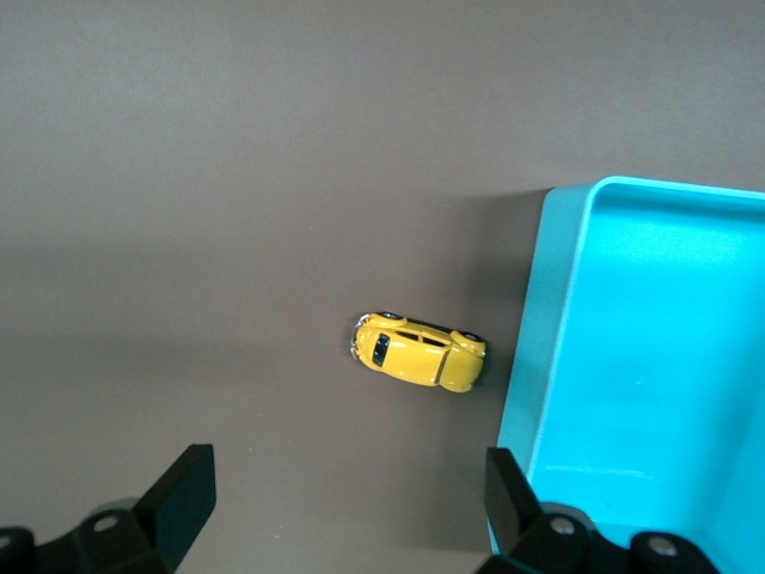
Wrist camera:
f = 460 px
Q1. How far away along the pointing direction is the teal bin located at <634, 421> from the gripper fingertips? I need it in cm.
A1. about 23.4 cm

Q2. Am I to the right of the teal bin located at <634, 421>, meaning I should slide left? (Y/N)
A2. N

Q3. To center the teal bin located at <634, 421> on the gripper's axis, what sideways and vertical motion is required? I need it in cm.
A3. 23.4 cm to the right; 8.6 cm down

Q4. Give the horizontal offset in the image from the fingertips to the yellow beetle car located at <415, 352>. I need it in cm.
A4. 3.6 cm to the right

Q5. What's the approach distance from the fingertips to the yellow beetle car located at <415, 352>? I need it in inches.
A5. about 7.4 in

